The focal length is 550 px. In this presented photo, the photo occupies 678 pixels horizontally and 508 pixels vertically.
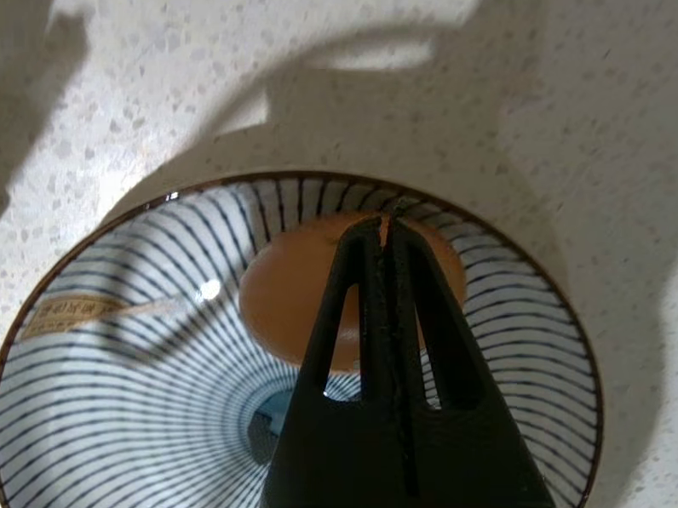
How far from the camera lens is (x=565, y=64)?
16.2 cm

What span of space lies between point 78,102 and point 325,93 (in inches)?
2.77

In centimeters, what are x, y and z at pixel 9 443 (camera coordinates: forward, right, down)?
(15.7, -9.6, 5.5)

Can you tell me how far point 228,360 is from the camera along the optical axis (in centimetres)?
18.0

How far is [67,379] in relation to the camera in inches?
6.51

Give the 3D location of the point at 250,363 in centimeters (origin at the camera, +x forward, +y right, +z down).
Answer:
(18.1, -2.9, 3.6)

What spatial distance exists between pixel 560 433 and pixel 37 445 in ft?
0.53

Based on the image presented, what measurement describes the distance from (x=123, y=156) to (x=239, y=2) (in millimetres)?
55

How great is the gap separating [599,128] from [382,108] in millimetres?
66

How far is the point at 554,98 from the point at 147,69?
4.63 inches

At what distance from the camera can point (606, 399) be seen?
201 millimetres

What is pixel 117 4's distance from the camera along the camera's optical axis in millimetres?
149

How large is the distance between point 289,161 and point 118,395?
93mm

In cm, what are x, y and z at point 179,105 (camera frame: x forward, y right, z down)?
(15.9, -4.6, -4.3)

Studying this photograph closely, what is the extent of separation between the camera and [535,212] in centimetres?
17.6

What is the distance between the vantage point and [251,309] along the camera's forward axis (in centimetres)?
13.6

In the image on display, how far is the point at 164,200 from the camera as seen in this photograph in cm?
13.3

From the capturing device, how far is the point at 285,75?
0.518 feet

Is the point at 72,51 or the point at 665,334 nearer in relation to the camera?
the point at 72,51
